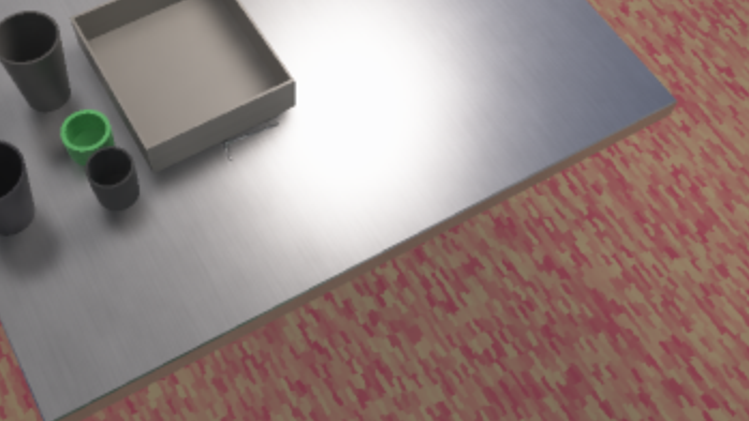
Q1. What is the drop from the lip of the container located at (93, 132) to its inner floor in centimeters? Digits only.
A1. 3

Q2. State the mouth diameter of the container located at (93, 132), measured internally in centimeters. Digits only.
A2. 4

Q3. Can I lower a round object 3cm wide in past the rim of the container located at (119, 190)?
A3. yes

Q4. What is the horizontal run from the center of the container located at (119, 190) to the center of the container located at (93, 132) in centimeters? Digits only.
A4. 7

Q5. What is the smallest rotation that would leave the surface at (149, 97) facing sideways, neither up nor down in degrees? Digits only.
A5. 90

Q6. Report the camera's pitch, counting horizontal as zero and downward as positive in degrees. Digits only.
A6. 61

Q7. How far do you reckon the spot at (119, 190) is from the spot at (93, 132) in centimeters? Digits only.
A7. 11

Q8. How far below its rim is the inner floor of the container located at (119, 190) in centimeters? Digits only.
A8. 5

